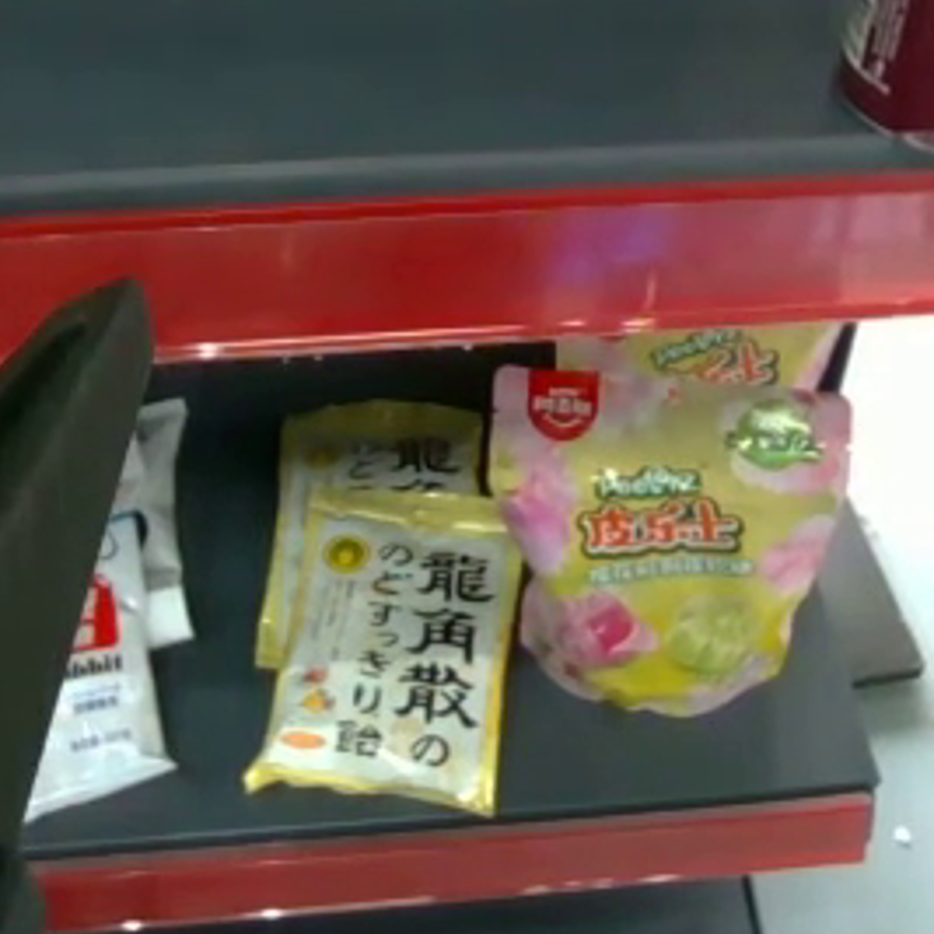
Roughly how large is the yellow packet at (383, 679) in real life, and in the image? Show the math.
Physical span ≈ 18.2 cm
Edges: (370, 791), (405, 496)
Apparent span = √((405 − 370)² + (791 − 496)²) = 297 px
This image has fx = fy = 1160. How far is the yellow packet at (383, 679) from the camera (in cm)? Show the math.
Depth = focal length × physical span ÷ apparent span = 1160 × 18.2 ÷ 297 = 71.1 cm
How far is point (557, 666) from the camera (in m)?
0.67
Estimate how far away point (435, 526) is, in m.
0.72
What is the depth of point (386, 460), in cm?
75.9
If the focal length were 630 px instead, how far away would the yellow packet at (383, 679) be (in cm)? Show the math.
Depth = focal length × physical span ÷ apparent span = 630 × 18.2 ÷ 297 = 38.6 cm
